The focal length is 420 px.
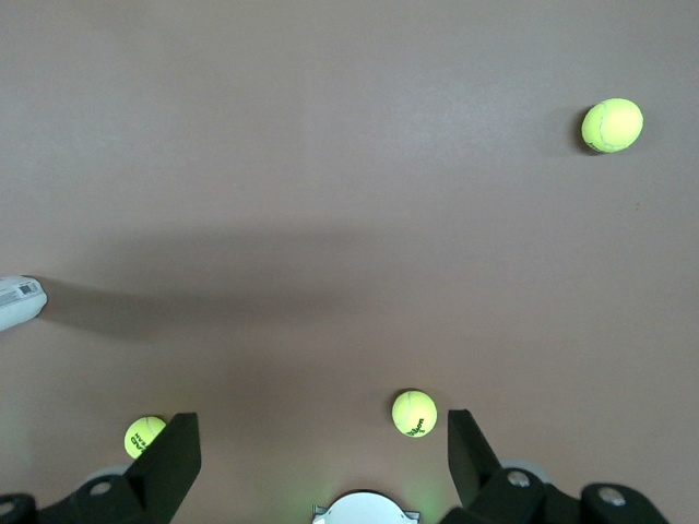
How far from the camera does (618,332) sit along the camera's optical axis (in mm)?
633

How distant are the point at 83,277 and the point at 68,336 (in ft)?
0.374

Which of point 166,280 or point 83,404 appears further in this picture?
point 83,404

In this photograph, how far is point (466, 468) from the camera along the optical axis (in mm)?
128

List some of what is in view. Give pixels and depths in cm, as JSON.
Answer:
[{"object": "can", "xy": [15, 304], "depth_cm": 61.9}]

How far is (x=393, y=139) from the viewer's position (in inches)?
23.46

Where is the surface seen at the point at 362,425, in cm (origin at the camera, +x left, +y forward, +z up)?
(-1.6, 70.6, -27.0)

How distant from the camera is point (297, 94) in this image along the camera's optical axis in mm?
592

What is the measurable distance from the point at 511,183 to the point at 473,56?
18.0 centimetres

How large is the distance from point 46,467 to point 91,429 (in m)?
0.131

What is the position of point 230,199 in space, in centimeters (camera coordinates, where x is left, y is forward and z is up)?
(18.2, 63.5, 9.7)

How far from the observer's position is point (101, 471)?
0.772 metres

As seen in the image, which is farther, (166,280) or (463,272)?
(166,280)

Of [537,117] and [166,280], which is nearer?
[537,117]

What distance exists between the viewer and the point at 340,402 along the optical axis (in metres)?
0.699

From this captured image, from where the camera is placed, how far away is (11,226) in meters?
0.673

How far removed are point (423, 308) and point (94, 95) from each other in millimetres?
582

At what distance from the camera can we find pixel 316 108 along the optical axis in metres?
0.595
